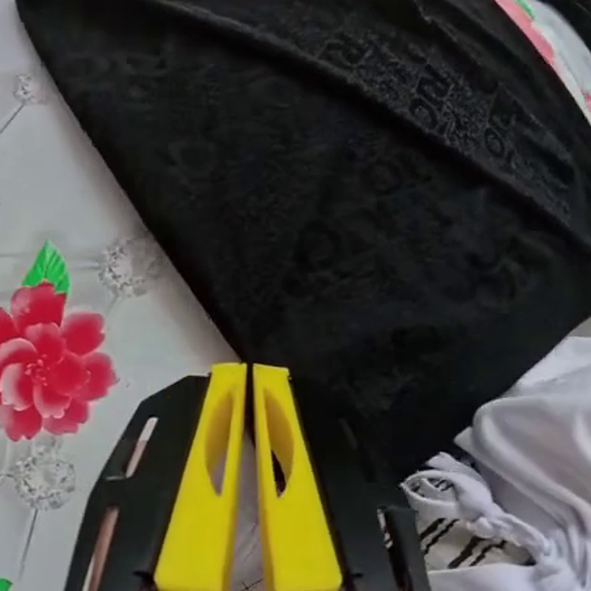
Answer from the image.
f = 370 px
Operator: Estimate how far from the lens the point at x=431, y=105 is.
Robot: About 25.2 cm.
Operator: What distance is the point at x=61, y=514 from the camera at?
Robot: About 12.6 cm.
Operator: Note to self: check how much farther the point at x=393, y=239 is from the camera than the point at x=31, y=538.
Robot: About 9.9 cm.
